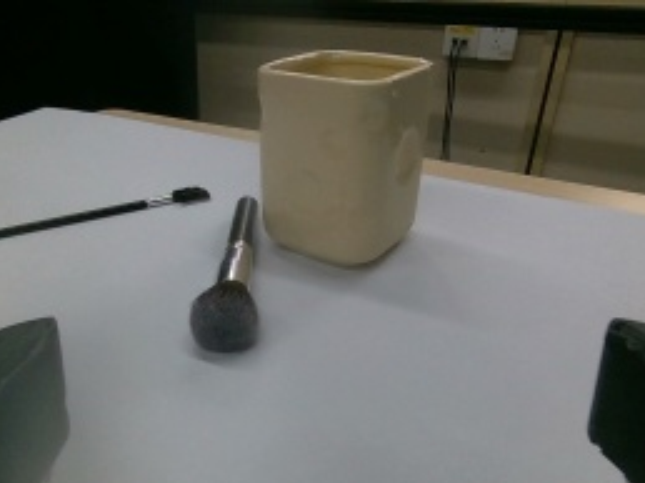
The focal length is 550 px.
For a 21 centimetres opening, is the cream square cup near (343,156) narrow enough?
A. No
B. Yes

B

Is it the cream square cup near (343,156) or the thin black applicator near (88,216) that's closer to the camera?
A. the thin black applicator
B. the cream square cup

B

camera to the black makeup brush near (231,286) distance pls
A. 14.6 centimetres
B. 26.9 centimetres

B

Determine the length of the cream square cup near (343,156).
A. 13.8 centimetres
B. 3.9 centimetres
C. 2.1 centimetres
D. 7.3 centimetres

A

